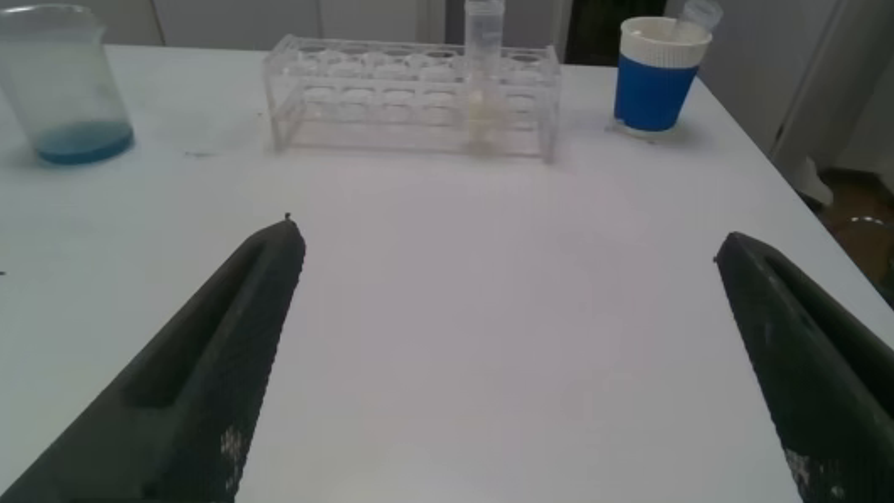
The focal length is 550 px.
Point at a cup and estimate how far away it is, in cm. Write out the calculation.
Location: (662, 51)
Endpoints: (657, 132), (667, 17)
Size in pixels = sqrt((667 - 657)^2 + (132 - 17)^2) = 115 px
Physical size ≈ 10.4 cm
Depth = focal length * physical size / size in pixels = 550 * 10.4 / 115 = 49.7 cm
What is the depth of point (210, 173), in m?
0.43
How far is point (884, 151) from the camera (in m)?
1.76
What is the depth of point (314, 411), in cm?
26.5
